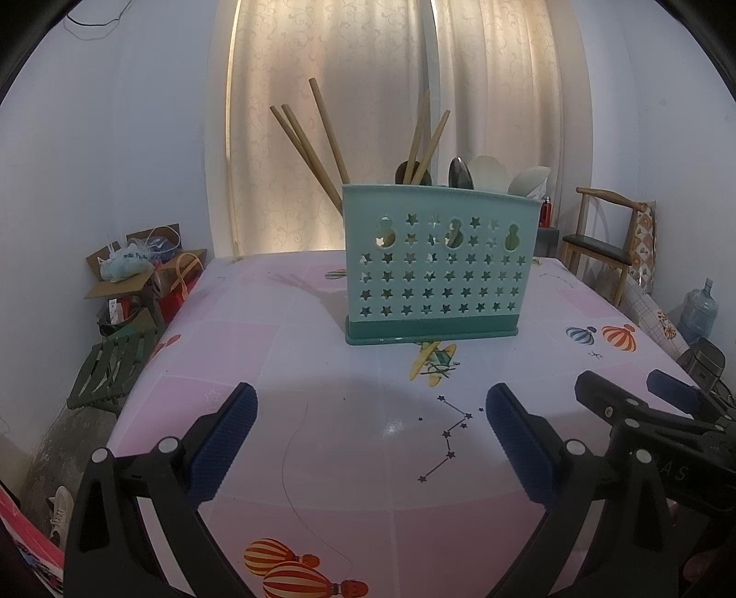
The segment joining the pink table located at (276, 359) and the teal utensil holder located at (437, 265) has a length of 16.4 cm.
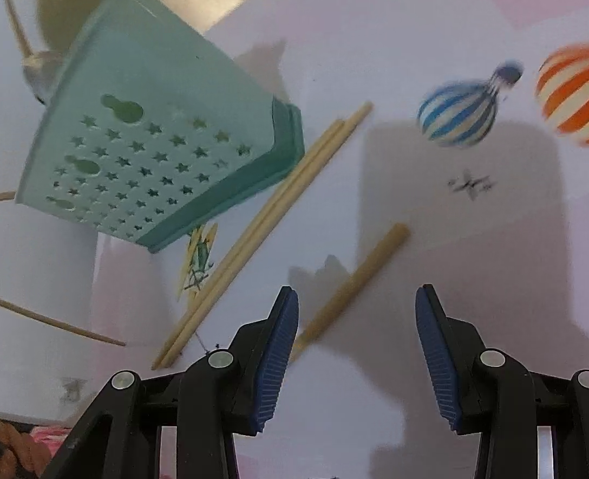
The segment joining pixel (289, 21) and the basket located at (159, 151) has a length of 18.6 cm.
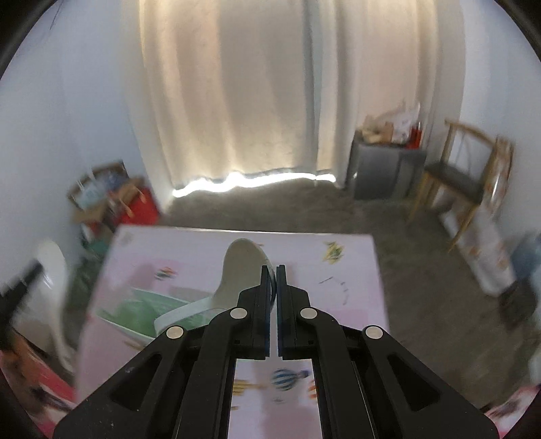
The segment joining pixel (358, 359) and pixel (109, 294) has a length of 56.7 cm.
